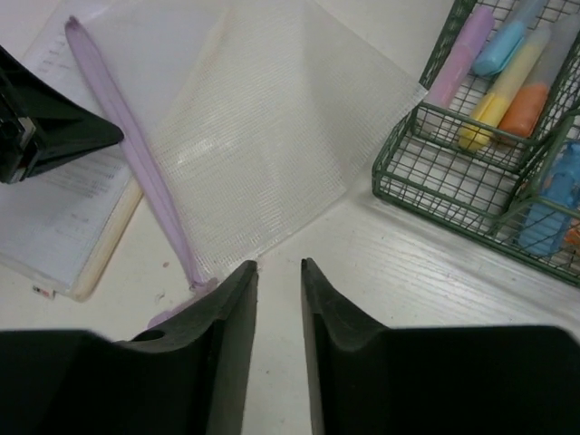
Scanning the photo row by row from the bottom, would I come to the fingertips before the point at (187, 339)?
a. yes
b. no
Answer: b
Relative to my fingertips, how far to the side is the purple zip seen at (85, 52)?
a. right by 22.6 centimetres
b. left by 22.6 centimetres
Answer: b
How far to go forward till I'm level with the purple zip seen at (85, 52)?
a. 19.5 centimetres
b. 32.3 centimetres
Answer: b
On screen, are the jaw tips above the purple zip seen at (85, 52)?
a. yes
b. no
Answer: b
